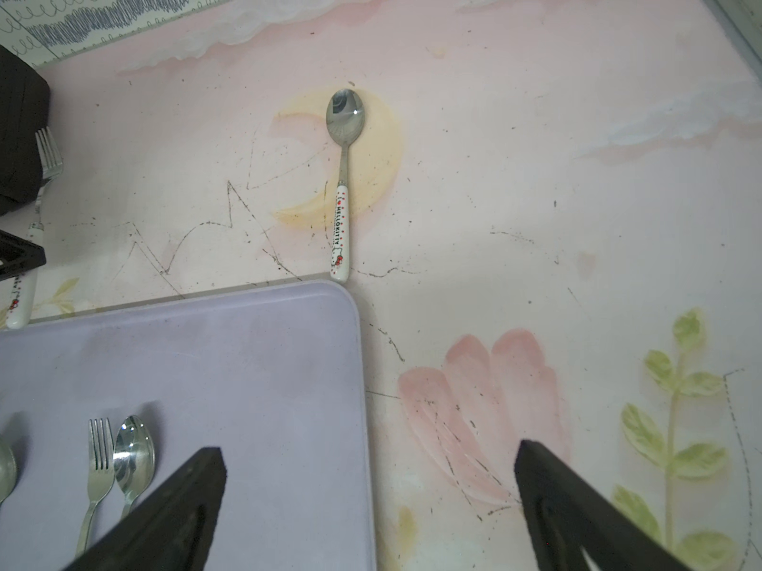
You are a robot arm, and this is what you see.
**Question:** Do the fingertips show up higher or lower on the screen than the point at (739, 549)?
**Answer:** higher

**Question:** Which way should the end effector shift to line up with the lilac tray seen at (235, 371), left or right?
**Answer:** left

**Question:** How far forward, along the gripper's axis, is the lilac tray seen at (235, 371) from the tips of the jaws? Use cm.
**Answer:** 13.2

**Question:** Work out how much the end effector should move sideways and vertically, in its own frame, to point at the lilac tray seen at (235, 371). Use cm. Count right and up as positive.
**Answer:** [-10.5, -8.6]

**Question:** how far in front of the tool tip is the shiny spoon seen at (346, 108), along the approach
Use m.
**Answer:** 0.259

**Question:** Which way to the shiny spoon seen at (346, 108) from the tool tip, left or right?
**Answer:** left

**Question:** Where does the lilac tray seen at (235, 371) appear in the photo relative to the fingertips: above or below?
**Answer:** above

